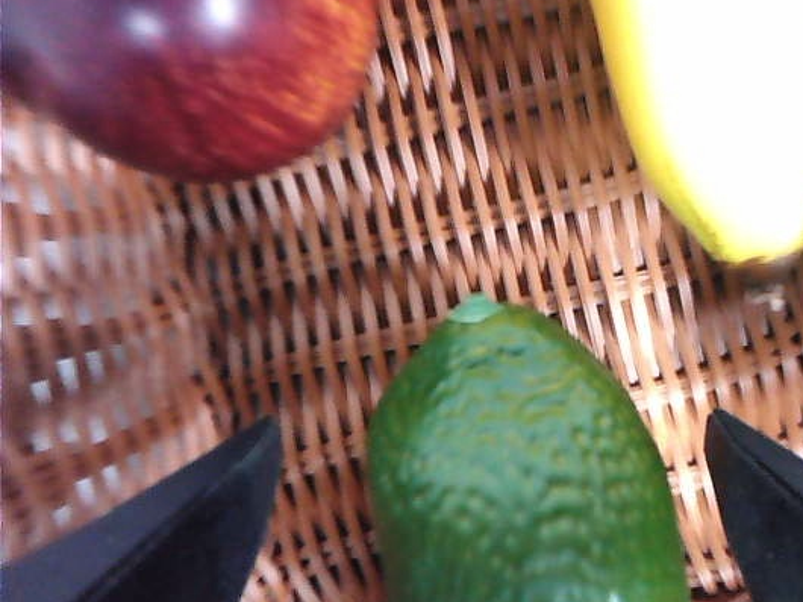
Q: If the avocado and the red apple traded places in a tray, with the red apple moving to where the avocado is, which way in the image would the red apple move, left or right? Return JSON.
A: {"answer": "right"}
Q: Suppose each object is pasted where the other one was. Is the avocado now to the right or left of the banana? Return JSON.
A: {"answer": "right"}
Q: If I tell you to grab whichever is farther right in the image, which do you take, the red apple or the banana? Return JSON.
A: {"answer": "the banana"}
